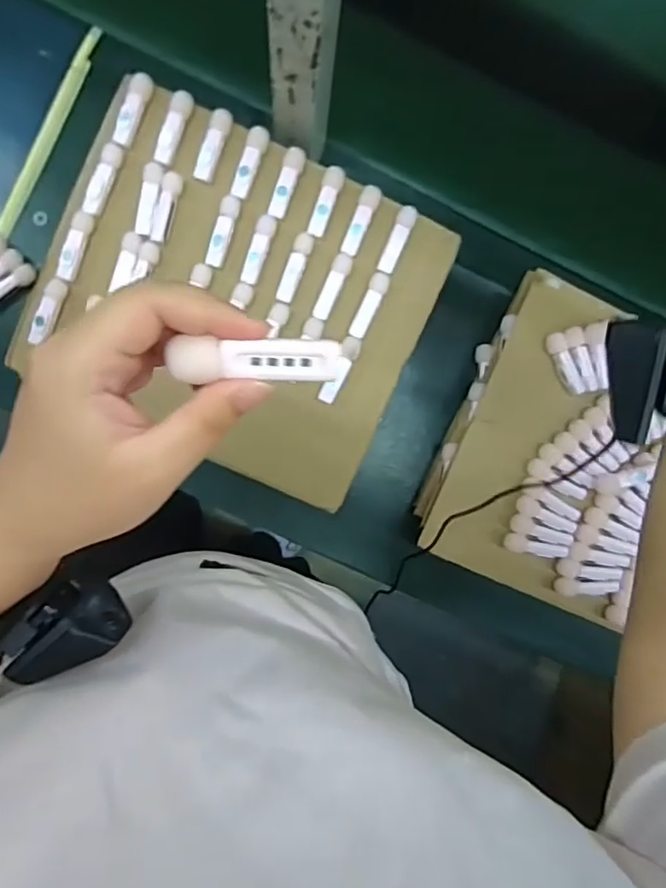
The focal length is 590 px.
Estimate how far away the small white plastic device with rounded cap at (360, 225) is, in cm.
55.0
